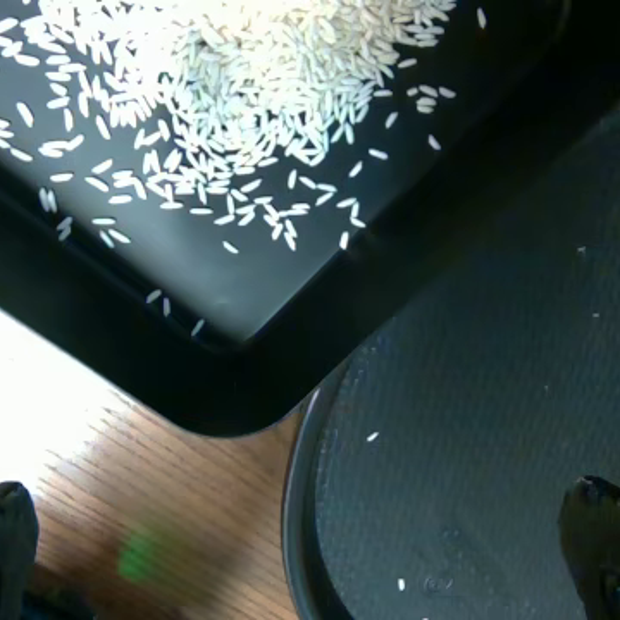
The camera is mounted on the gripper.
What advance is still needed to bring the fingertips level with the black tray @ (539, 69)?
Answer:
4.8 in.
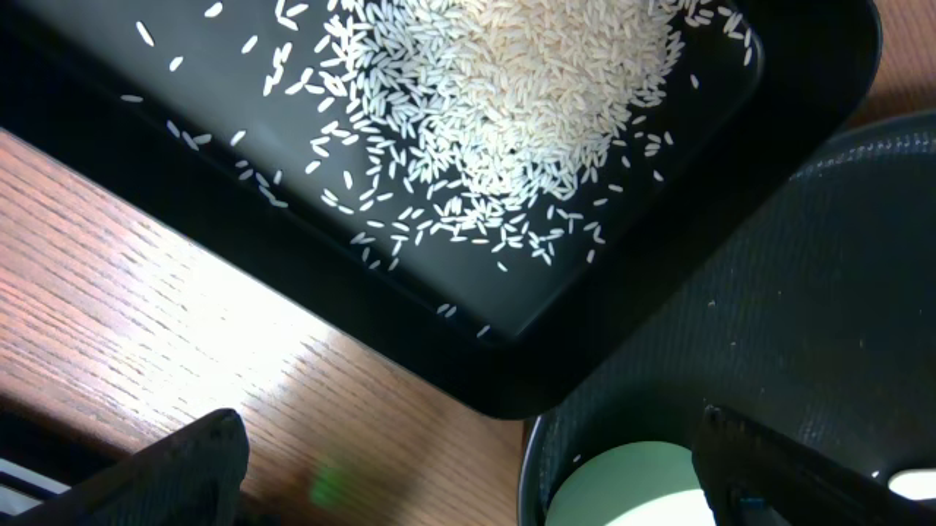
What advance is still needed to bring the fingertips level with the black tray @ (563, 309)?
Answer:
4.4 in.
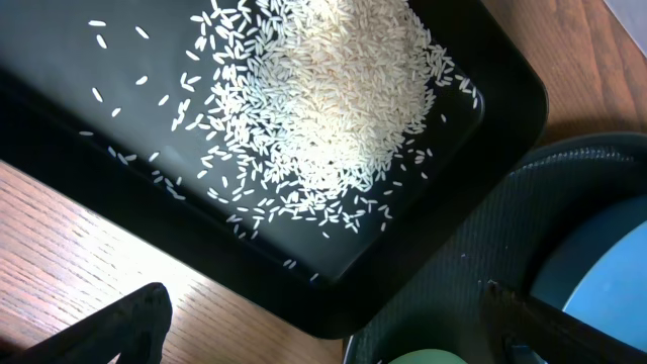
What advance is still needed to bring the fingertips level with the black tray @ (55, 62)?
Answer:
3.8 in.
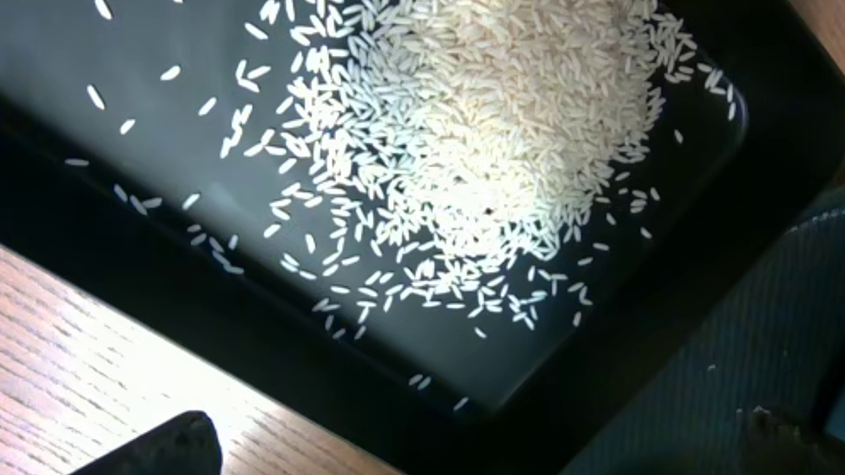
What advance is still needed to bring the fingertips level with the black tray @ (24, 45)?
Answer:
3.8 in.
